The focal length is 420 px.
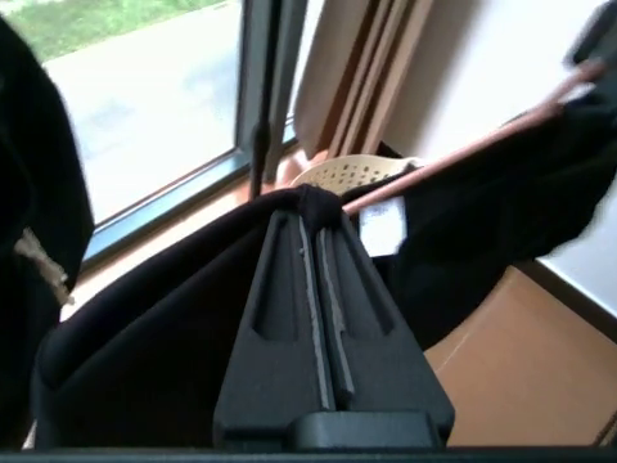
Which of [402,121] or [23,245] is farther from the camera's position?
[402,121]

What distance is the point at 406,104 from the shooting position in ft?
4.631

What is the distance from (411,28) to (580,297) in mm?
1063

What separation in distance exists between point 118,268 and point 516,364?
130.4 centimetres

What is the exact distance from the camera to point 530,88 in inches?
46.20

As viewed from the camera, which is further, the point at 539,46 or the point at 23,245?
the point at 539,46

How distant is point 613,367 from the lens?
4.723ft

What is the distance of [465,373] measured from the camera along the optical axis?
132.3 centimetres

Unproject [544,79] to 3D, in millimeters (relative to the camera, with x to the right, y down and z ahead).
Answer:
(616, -401, 1142)

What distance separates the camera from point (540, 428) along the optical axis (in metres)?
1.275

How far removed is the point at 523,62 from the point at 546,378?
953mm

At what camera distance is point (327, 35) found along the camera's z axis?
112.5cm

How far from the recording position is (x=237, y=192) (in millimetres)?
1547

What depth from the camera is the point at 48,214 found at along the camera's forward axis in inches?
15.85

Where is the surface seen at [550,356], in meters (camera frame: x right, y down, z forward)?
(0.780, 0.406, 1.410)

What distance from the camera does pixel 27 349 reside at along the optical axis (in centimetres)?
37.5

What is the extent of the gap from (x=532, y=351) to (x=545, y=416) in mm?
195

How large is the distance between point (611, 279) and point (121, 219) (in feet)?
5.186

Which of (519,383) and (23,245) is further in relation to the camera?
(519,383)

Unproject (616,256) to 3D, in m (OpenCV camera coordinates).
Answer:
(0.934, 0.077, 1.341)

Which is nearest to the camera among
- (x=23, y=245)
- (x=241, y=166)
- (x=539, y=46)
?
(x=23, y=245)

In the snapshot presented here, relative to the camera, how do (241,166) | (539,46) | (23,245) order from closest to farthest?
(23,245), (539,46), (241,166)

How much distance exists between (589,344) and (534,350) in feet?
0.708
